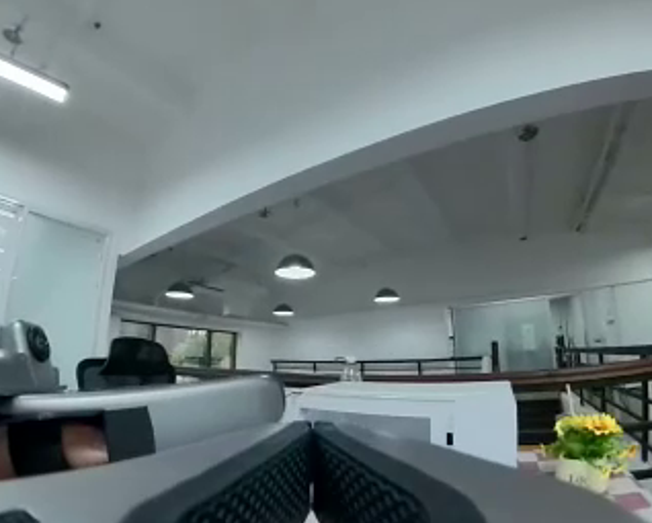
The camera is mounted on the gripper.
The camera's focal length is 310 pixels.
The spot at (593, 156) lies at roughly 294.1 centimetres from the camera.
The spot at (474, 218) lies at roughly 440.5 centimetres from the camera.
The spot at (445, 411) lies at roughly 47.0 centimetres from the camera.
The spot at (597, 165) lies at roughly 304.2 centimetres from the camera.
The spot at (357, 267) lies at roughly 602.4 centimetres from the camera.
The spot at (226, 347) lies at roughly 570.2 centimetres from the camera.
